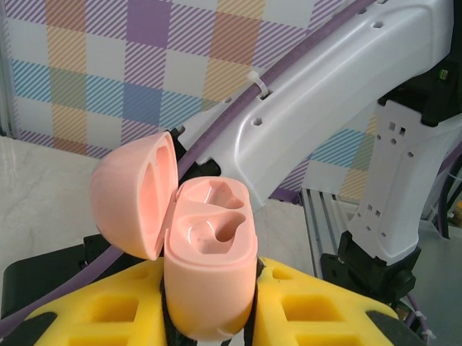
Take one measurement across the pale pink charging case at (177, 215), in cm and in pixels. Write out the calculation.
Actual span ≈ 4.9 cm
Endpoints: (122, 146), (251, 307)
Span in the image = √((251 - 122)² + (307 - 146)²) = 206 px
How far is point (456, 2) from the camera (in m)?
0.19
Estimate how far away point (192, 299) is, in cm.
6.8
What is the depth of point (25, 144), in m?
0.72
